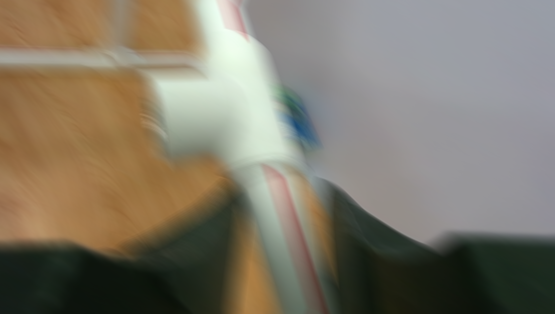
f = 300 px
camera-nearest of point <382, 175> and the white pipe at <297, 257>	The white pipe at <297, 257>.
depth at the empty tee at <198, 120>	12 cm.
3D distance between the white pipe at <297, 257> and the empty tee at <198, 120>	7 cm.
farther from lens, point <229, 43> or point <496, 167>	Point <496, 167>.
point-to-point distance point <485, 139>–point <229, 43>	38 cm.
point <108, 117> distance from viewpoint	48 cm.
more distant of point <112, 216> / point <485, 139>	Point <112, 216>.
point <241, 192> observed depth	13 cm.
